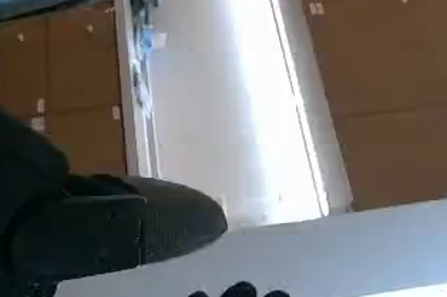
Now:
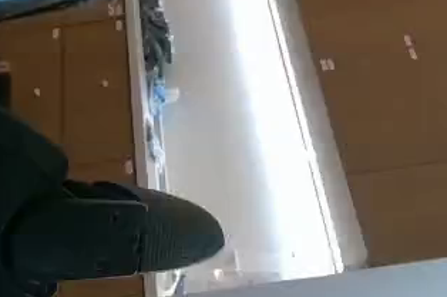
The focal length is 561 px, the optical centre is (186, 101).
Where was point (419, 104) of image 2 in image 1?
[408, 48]
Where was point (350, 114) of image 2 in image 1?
[339, 59]
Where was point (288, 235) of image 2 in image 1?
[275, 179]
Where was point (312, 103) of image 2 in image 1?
[301, 47]
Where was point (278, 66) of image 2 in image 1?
[266, 10]
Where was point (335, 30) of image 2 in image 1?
out of view
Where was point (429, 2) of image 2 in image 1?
out of view
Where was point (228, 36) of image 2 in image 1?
out of view
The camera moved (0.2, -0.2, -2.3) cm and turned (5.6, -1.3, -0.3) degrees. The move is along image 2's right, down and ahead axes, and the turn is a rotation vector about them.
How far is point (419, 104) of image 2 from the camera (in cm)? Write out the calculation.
Same point in image 1: (408, 48)
Lens distortion: small
Without the rotation = (408, 48) rotated by (-5.6, 1.3, 0.3) degrees = (422, 104)
Parallax in x = 422 − 419 = 3 px, too small to triangulate
Depth by eye ≈ 191.5 cm
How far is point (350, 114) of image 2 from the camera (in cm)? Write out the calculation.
Same point in image 1: (339, 59)
Lens distortion: small
Without the rotation = (339, 59) rotated by (-5.6, 1.3, 0.3) degrees = (352, 115)
Parallax in x = 352 − 350 = 2 px, too small to triangulate
Depth by eye ≈ 191.8 cm
